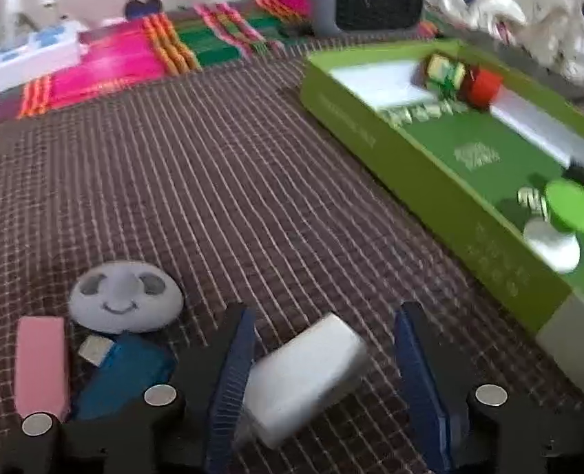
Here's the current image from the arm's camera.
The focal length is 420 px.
the spot at pixel (151, 39) → the charger at (306, 378) length = 0.368 m
the spot at pixel (151, 140) ↔ the spot at pixel (400, 102) distance = 0.167 m
the spot at pixel (582, 380) z distance from camera = 0.130 m
nearest to cam (the charger at (306, 378)|the spot at pixel (400, 102)) = The charger at (306, 378)
the spot at pixel (151, 140) z-depth = 0.244 m
the spot at pixel (518, 131) distance from lens = 0.261 m
the spot at pixel (89, 51)/the spot at pixel (47, 238) farther from lens = The spot at pixel (89, 51)
measured depth of the spot at pixel (151, 39) = 0.366 m
